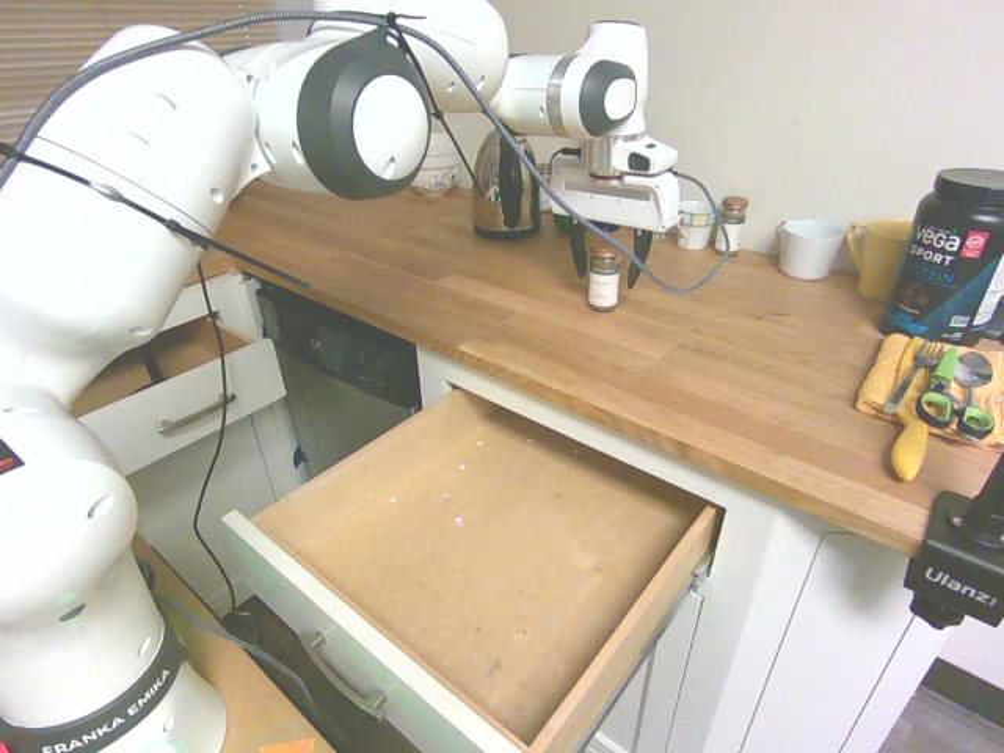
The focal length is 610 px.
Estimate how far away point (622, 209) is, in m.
0.85
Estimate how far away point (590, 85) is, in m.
0.69
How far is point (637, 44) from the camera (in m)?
0.74
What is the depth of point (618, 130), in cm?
78.5
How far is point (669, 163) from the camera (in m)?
0.79
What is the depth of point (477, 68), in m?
0.53
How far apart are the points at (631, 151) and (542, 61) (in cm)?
15.9
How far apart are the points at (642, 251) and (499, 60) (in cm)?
39.6
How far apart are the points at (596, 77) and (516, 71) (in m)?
0.11
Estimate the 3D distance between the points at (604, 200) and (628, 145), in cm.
8.8
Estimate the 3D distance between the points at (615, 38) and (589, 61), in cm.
6.8
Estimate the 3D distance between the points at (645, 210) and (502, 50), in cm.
34.8
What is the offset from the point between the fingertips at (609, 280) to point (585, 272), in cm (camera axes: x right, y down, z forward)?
-3.4, -1.5, 1.7
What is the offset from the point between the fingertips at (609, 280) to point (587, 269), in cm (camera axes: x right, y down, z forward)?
-3.1, -2.0, 1.8
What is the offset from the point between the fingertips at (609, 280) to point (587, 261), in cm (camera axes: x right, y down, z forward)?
-3.2, -3.1, 1.1
